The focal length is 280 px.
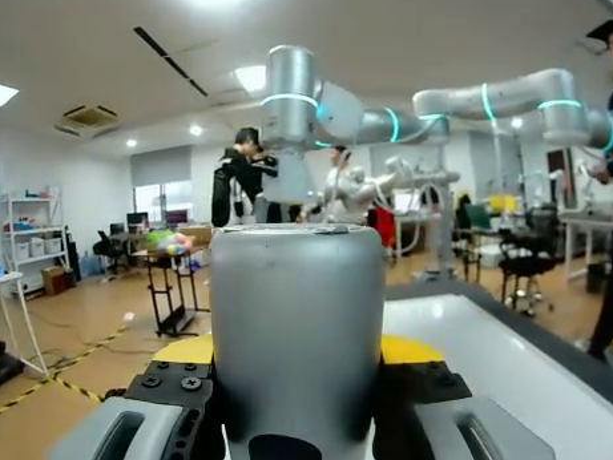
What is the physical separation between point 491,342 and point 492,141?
5109mm

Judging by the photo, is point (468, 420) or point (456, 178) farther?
point (456, 178)

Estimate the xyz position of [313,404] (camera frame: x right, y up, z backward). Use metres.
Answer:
(0.002, -0.048, -0.067)

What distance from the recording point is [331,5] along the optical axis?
1.77 metres

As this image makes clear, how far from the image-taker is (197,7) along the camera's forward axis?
1.56 metres

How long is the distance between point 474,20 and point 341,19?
1293 millimetres

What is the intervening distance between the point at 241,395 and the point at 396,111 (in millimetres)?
722

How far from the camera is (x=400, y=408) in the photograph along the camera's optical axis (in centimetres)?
5.9

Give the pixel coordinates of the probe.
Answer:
[297, 326]

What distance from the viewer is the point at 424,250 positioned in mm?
4824

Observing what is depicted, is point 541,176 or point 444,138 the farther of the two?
point 541,176

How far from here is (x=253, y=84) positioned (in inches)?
123.51

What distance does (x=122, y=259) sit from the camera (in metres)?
4.27

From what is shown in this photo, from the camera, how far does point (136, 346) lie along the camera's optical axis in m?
1.84

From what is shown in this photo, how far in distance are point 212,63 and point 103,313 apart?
299.7 cm

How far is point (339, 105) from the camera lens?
0.48 metres

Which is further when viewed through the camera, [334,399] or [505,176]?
[505,176]

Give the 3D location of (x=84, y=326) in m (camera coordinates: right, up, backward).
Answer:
(-2.179, -0.990, -2.023)
